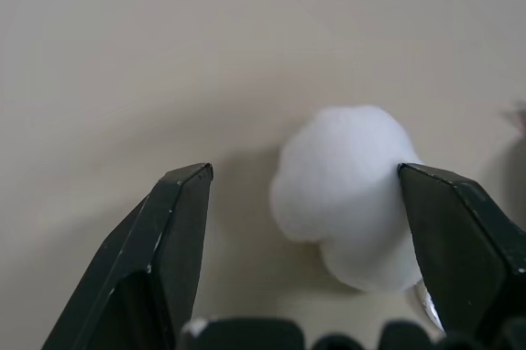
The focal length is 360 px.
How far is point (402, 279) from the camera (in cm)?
10.1
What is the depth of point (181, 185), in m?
0.077
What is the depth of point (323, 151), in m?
0.100
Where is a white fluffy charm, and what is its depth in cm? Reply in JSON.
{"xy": [336, 198], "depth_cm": 9.6}
